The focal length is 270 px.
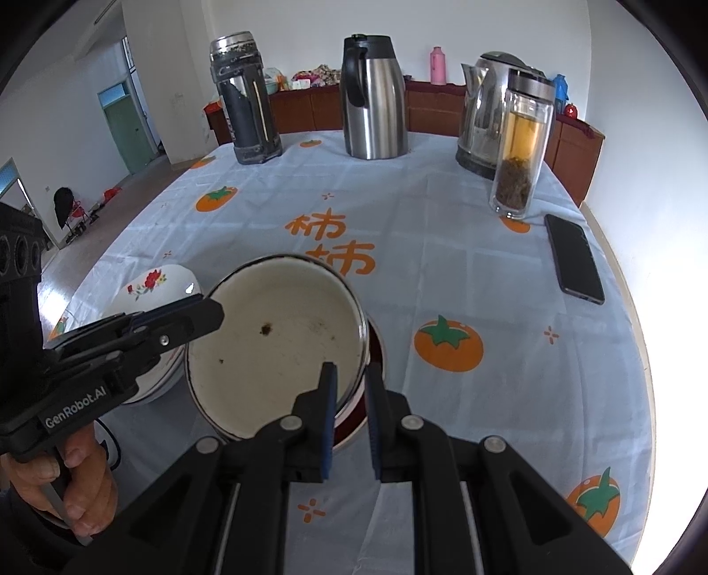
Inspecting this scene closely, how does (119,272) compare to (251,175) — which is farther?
(251,175)

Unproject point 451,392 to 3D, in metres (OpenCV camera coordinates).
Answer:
(0.085, 0.073, 0.199)

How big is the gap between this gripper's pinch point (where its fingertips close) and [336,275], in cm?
5.4

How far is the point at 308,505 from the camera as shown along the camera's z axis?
15.6cm

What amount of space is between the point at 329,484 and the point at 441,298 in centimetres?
19.5

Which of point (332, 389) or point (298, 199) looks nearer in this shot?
point (332, 389)

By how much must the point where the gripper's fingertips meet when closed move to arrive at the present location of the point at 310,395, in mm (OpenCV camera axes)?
(-14, -2, -34)

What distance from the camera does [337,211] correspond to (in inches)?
14.44

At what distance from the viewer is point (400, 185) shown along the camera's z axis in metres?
0.399

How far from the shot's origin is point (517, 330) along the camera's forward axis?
0.223m

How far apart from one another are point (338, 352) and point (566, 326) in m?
0.249

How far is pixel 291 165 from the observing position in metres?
0.498

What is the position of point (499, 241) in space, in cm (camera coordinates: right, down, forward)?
(19.6, -7.8, 30.0)

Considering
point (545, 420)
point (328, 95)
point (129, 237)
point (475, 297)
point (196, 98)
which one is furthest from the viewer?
point (196, 98)

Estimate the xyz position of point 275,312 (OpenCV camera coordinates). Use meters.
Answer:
(-0.042, 0.006, 0.160)

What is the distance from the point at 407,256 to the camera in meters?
0.296

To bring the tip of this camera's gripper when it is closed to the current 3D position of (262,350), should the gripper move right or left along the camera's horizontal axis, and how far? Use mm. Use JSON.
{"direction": "left", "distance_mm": 51}

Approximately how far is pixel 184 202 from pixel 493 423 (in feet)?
2.087

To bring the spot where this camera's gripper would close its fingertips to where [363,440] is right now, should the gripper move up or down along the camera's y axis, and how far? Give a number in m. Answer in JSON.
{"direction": "down", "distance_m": 0.067}

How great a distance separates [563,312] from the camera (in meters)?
0.227

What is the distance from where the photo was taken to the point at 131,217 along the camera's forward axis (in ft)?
8.015

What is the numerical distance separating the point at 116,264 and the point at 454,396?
1.935ft

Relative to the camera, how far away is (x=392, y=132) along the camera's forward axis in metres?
0.433

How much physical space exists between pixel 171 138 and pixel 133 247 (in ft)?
12.481

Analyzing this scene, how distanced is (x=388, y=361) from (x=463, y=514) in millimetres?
181

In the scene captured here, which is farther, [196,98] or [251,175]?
[196,98]

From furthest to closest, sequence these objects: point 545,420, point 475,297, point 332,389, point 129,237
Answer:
1. point 129,237
2. point 475,297
3. point 545,420
4. point 332,389
